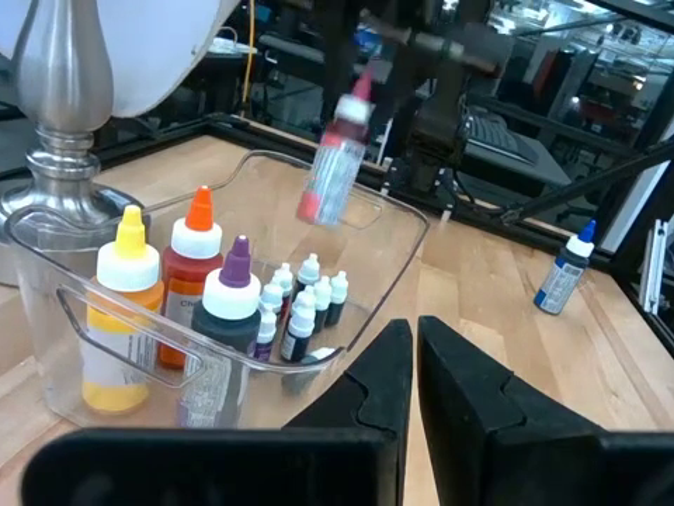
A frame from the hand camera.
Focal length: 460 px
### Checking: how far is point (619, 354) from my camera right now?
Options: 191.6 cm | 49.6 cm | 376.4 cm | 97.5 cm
49.6 cm

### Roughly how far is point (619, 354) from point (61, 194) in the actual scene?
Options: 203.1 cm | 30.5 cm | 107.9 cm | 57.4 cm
57.4 cm

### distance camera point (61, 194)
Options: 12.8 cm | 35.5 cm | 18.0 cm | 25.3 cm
35.5 cm

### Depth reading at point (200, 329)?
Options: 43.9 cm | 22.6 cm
22.6 cm

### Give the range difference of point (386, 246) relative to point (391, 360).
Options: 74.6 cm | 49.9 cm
49.9 cm

